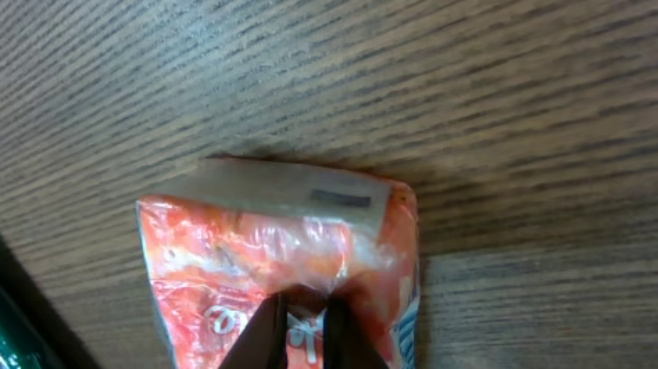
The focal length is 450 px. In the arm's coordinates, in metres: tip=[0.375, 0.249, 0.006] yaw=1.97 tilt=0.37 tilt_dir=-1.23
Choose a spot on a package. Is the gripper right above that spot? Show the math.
Package: pixel (261, 229)
Going straight down, the gripper lands at: (304, 319)
Gap right in the picture ≈ -0.006 m
Gap up in the picture ≈ 0.024 m
Picture right, in the arm's axes = (cos(yaw), sin(yaw)) = (cos(1.97), sin(1.97)) = (-0.389, 0.921)
Picture up, in the arm's axes = (-sin(yaw), cos(yaw)) = (-0.921, -0.389)
Move = gap right × picture right + gap up × picture up = -0.006 × (-0.389, 0.921) + 0.024 × (-0.921, -0.389) = (-0.020, -0.015) m
Goal = tip + move = (0.375, 0.249) + (-0.020, -0.015) = (0.355, 0.234) m
Distance to move = √((-0.020)² + (-0.015)²) = 0.025 m
Lined up (within 0.02 m)? 0.025 ≥ 0.02, so no
